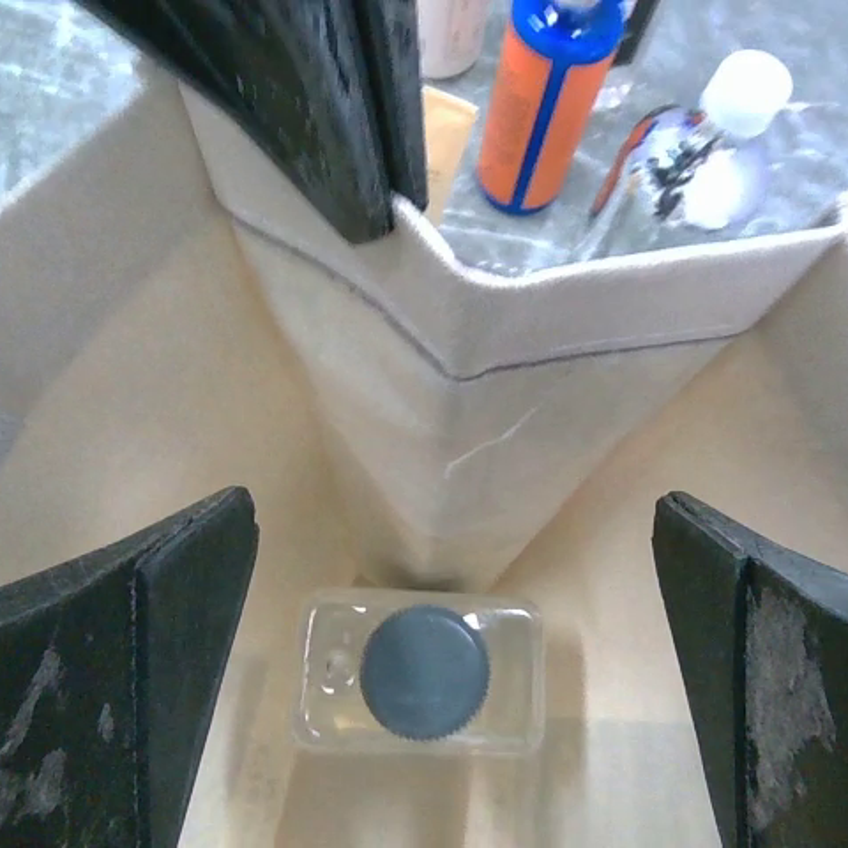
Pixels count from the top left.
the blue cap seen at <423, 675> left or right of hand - left
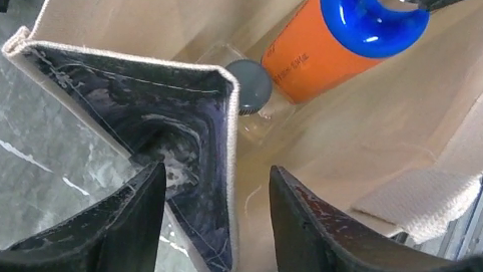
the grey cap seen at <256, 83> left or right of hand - right
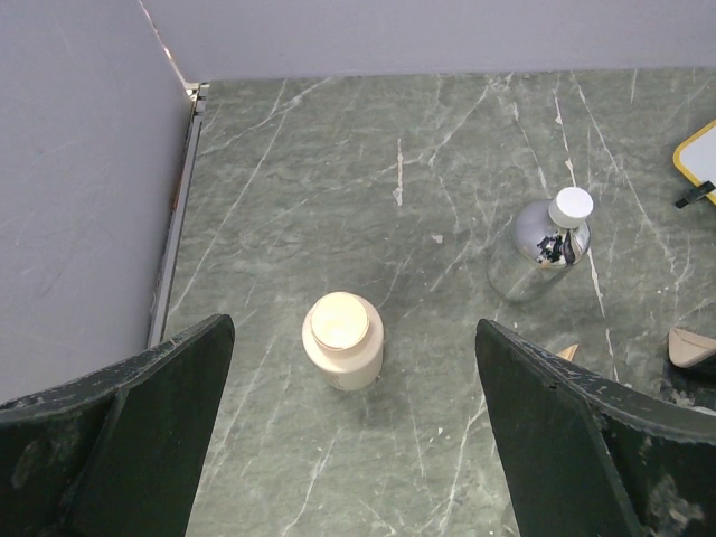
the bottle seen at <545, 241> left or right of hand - right
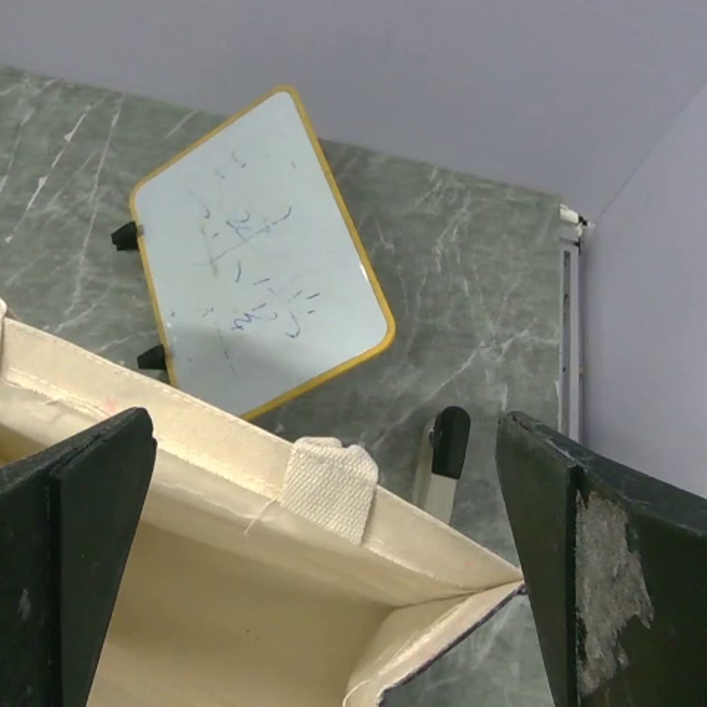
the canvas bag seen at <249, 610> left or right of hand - left
